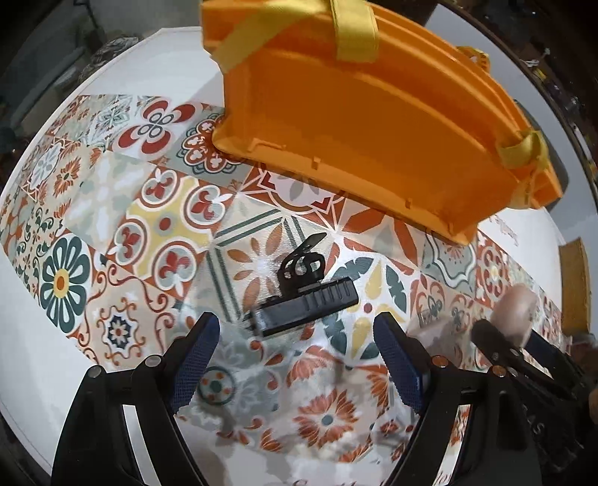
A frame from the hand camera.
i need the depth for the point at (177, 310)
15.4 cm
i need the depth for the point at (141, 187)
17.5 cm
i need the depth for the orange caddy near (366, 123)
13.1 cm
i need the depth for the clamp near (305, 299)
14.6 cm
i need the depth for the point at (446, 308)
19.5 cm
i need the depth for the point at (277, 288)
17.4 cm
